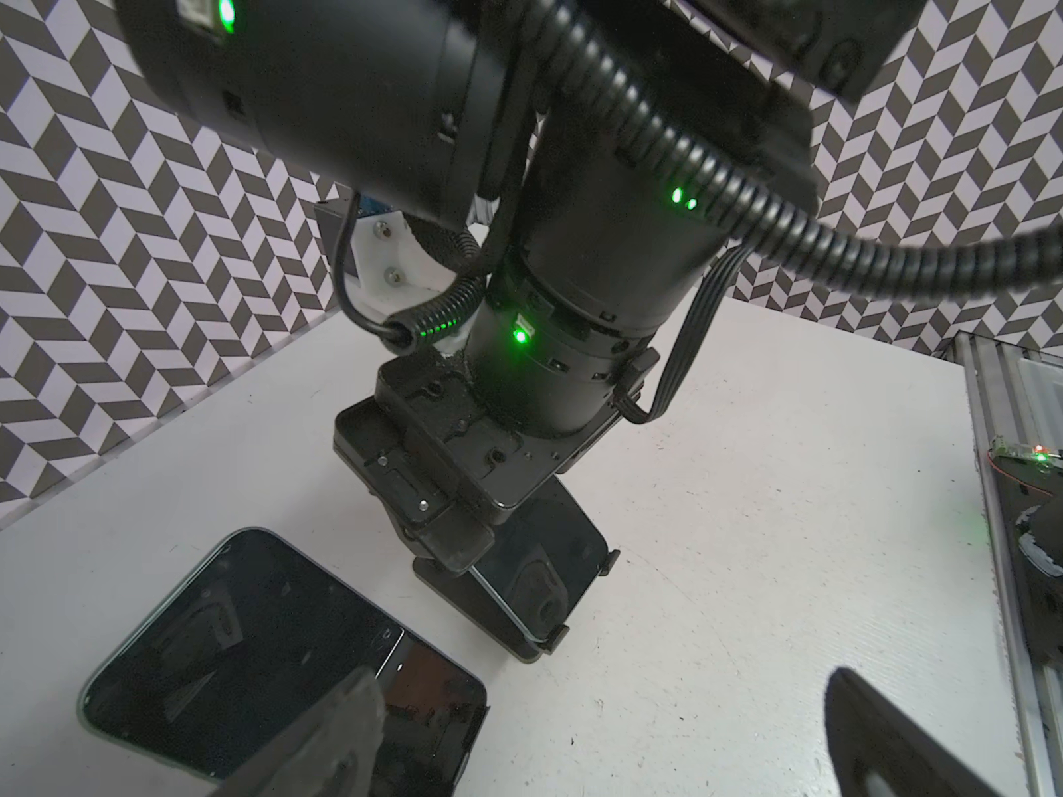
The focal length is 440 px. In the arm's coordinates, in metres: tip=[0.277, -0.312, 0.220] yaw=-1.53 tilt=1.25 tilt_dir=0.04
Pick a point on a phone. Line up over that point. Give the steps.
Phone: pixel (260, 632)
Where the gripper would land: below the image
Offset right in the image ≈ -0.127 m
Offset up in the image ≈ 0.042 m
Image right, in the arm's axes = (cos(yaw), sin(yaw)) = (cos(-1.53), sin(-1.53)) = (0.041, -0.999)
Image up, in the arm's axes = (-sin(yaw), cos(yaw)) = (0.999, 0.041)
Move = offset right × image right + offset up × image up = -0.127 × (0.041, -0.999) + 0.042 × (0.999, 0.041) = (0.037, 0.129) m
New position = tip + move = (0.277, -0.312) + (0.037, 0.129) = (0.314, -0.183) m
Distance to move = √(0.037² + 0.129²) = 0.134 m
Lined up before the move (within 0.02 m)? 0.134 ≥ 0.02, so no
